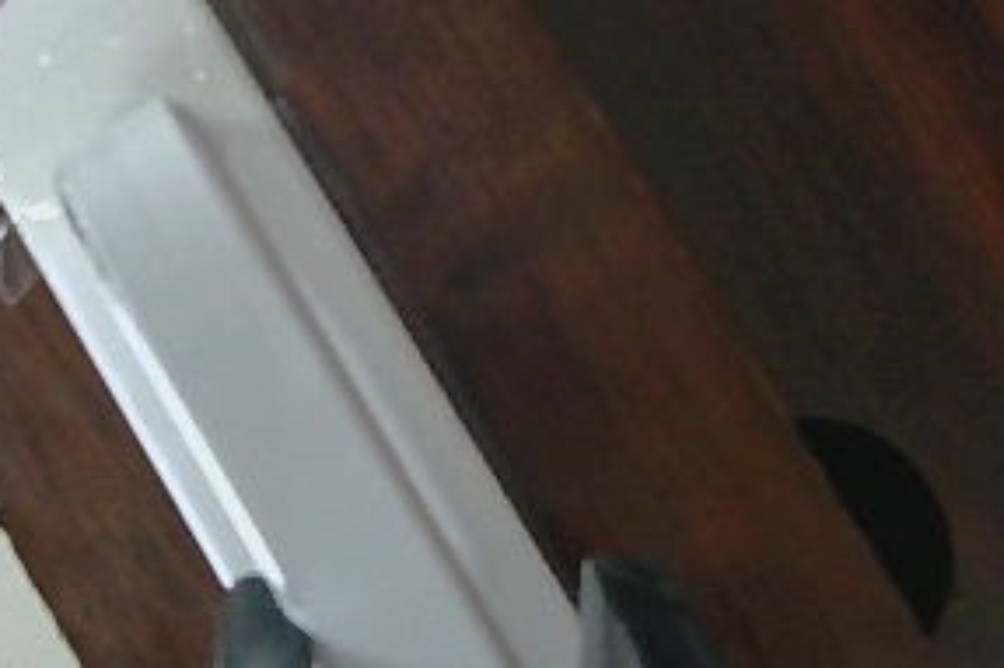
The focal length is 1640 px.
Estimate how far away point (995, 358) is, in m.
0.24
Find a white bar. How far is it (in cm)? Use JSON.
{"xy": [250, 330], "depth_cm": 15.0}
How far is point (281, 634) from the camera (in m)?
0.14
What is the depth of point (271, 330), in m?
0.15
